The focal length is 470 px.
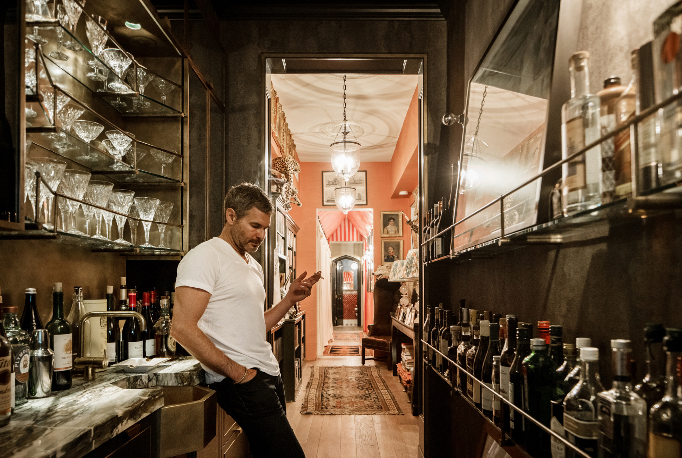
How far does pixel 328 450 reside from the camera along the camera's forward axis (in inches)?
144

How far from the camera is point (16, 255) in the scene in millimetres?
1942

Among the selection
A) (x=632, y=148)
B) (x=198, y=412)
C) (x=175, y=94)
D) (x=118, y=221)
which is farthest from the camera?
(x=175, y=94)

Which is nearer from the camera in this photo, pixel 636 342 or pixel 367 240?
pixel 636 342

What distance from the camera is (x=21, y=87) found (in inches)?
55.6

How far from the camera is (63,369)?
179 centimetres

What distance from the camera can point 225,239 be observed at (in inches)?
82.0

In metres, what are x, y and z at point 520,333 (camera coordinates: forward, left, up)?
(1.44, -0.55, -0.32)

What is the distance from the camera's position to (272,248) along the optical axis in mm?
4723

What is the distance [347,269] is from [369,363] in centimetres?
920

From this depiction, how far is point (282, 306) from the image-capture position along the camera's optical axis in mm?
2406

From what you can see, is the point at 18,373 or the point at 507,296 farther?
the point at 507,296

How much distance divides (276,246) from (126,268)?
2.29 metres

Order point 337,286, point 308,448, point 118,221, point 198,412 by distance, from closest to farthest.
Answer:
1. point 198,412
2. point 118,221
3. point 308,448
4. point 337,286

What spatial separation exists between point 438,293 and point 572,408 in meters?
1.94

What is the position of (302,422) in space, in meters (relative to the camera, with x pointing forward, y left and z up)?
(4.39, 0.35, -1.80)

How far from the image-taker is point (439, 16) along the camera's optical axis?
315 cm

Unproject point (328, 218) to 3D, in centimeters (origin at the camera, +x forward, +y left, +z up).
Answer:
(1150, 30, 25)

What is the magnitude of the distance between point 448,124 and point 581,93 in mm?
1242

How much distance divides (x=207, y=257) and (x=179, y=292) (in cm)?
17

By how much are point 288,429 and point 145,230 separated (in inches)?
50.6

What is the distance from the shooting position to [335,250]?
1652 cm

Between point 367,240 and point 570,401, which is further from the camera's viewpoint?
point 367,240
